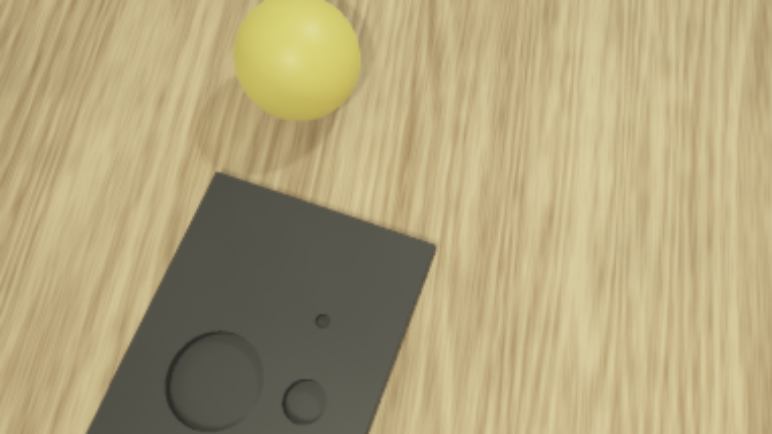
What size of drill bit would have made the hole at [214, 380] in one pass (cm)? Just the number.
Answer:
4
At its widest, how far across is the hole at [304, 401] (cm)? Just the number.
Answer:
2
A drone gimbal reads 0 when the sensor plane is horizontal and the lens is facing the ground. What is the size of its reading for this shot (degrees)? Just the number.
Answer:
20
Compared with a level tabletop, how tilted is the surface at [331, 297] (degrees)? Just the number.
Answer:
0
